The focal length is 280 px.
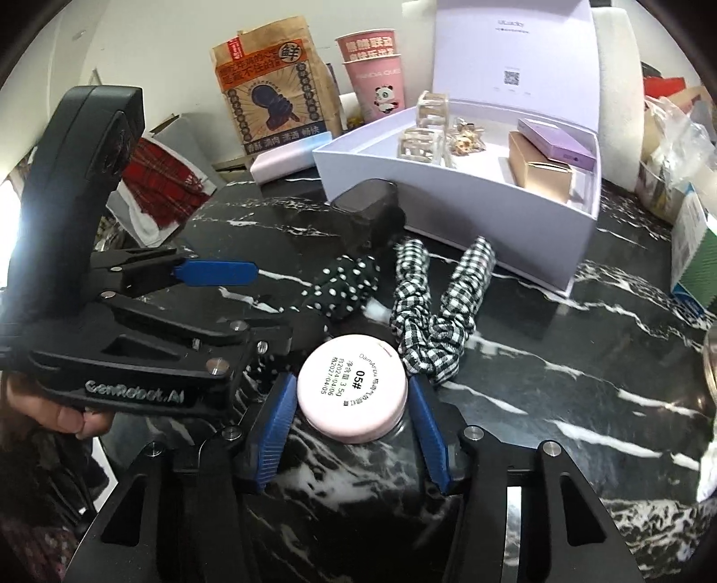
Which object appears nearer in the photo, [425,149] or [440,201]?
[440,201]

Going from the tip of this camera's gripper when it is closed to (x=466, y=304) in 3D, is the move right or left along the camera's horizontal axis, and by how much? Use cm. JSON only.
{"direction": "right", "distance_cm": 5.1}

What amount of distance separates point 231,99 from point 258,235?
27.3cm

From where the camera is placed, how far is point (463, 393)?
122 mm

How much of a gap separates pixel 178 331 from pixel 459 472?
0.10 m

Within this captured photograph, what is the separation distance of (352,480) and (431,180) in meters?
0.17

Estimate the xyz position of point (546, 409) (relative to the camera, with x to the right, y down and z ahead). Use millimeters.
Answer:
(94, 50, 103)

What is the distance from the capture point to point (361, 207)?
0.16m

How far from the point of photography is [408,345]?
11.7 cm

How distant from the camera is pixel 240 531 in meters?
0.04

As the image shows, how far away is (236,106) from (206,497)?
47.4 cm

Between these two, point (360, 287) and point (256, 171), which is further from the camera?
point (256, 171)

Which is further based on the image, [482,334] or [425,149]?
[425,149]

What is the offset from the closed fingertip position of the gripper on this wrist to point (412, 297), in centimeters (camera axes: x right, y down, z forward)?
(2.8, -4.1, 0.4)

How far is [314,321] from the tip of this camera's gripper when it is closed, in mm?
37

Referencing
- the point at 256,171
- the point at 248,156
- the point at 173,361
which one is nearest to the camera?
the point at 173,361

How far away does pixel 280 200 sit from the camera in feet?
0.98

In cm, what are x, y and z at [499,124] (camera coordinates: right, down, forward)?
(18.3, -22.8, 25.6)

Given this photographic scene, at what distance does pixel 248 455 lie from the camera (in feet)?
0.23

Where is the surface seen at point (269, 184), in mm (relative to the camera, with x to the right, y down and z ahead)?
(-118, -170, 345)

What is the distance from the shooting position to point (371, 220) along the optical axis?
0.541 ft

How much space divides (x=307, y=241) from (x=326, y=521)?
20.4cm

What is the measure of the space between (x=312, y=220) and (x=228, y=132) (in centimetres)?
94.6

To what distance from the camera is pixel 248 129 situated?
0.35m

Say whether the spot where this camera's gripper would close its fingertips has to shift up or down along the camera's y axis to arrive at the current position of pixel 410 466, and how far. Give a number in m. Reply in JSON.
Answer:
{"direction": "down", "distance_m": 0.035}

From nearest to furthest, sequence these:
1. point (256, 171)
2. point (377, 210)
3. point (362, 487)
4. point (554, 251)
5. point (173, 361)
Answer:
1. point (173, 361)
2. point (362, 487)
3. point (554, 251)
4. point (377, 210)
5. point (256, 171)

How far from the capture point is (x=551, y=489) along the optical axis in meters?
0.05
